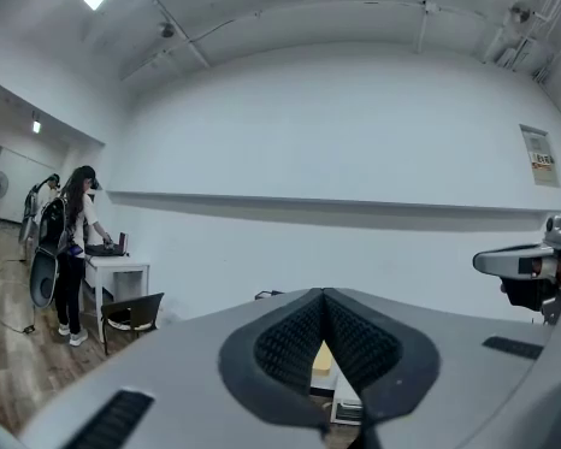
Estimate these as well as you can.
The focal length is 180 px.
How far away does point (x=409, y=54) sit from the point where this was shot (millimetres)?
approximately 866 millimetres
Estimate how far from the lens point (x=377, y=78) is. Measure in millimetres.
approximately 967 millimetres
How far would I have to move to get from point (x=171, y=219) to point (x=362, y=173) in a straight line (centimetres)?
approximately 171.7 centimetres
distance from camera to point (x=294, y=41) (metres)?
approximately 1.205 metres
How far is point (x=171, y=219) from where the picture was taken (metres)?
approximately 1.694 metres
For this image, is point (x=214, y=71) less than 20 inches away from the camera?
no
